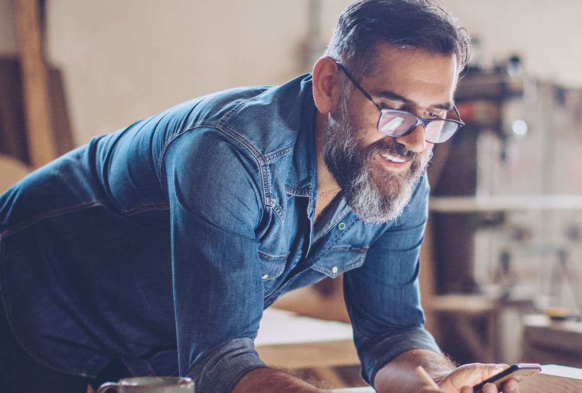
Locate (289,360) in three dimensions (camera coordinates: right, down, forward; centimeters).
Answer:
(0, 40, 213)

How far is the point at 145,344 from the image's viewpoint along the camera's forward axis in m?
1.81

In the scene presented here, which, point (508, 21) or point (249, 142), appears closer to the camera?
point (249, 142)

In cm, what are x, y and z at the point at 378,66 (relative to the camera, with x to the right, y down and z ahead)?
(15, -22, 153)

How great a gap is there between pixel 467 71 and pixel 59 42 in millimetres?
2600

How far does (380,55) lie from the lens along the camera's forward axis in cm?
153

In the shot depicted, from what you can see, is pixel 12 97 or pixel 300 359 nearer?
pixel 300 359

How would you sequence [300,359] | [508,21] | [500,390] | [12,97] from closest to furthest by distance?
[500,390], [300,359], [12,97], [508,21]

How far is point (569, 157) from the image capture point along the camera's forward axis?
275 inches

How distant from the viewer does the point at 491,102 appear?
5.64m

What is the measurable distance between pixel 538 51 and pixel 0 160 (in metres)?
4.40

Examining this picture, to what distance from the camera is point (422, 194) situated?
180 centimetres

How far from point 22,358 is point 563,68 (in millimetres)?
6398

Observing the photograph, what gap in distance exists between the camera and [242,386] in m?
1.27

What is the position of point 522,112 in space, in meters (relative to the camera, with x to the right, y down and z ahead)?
(1.75, -0.64, 6.59)

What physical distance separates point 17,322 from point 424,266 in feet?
14.6

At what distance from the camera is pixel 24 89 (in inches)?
208

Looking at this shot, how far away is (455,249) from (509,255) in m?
0.38

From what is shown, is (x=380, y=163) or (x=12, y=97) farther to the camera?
(x=12, y=97)

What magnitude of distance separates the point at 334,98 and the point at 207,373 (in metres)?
0.57

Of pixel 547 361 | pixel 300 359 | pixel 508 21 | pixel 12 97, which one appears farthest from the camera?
pixel 508 21

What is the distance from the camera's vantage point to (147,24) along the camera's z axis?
5.88 m

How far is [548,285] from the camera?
708 centimetres
